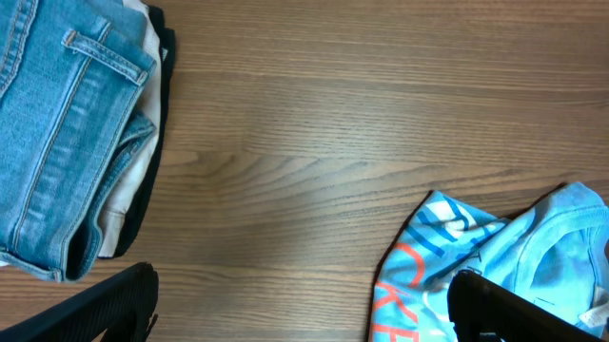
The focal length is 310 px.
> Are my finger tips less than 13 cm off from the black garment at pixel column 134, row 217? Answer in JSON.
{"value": false}
